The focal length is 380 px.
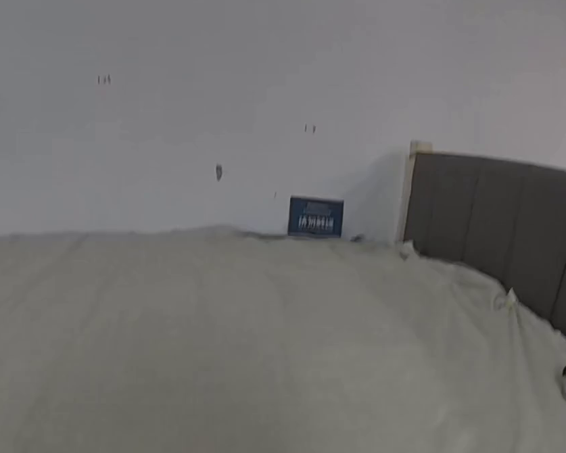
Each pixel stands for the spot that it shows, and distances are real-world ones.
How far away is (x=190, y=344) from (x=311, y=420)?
170 millimetres

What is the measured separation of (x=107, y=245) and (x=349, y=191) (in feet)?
2.498

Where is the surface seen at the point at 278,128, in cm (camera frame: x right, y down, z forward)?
(-0.1, -29.2, 116.8)

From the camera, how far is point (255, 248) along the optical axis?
0.919 meters

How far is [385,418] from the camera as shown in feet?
1.126

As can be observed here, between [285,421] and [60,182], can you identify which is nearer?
[285,421]

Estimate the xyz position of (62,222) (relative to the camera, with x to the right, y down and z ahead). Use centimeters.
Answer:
(-66.0, -3.8, 104.7)

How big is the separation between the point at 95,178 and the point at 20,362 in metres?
0.846

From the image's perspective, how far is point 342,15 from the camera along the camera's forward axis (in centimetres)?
115.6

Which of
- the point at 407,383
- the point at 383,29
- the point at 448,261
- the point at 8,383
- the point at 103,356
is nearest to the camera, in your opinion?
the point at 8,383

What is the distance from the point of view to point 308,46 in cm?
114.8

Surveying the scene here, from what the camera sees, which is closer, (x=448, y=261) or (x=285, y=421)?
(x=285, y=421)

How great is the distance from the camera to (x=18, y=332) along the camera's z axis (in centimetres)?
36.8

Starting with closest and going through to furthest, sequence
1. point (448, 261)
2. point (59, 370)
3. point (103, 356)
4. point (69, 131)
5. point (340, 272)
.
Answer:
1. point (59, 370)
2. point (103, 356)
3. point (340, 272)
4. point (448, 261)
5. point (69, 131)

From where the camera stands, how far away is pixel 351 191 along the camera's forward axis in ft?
4.112

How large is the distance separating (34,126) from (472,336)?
1198 mm

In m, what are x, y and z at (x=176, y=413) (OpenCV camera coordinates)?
(-0.086, 0.161, 0.296)

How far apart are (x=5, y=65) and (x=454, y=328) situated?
4.306 ft

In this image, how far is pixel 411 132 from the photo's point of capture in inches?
49.88

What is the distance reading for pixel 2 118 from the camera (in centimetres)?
95.2

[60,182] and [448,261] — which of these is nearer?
[448,261]

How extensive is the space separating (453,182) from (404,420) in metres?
0.765

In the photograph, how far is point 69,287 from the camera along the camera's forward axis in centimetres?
53.5
